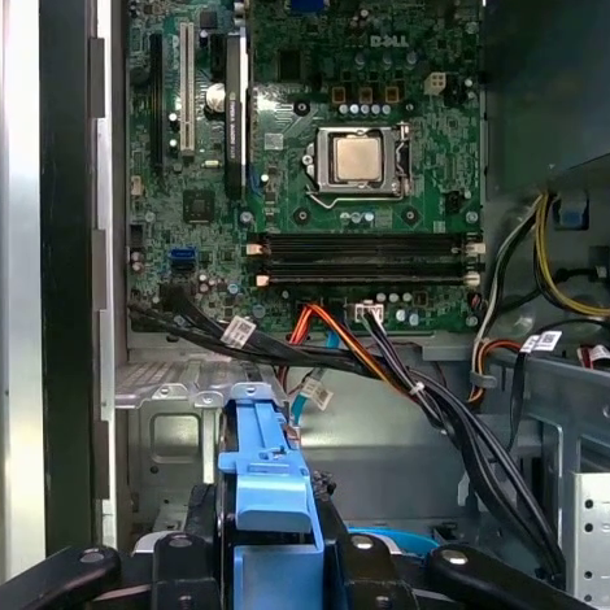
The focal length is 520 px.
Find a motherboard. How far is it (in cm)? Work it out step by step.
Pixel: (305, 117)
Endpoints: (129, 160), (479, 160)
Size in pixels = 479 − 129 = 350 px
Real size ≈ 24.3 cm
Depth = focal length × real size / size in pixels = 520 × 24.3 / 350 = 36.1 cm
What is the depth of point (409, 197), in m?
0.35
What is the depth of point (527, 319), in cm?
36.3
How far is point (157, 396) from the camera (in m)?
0.21
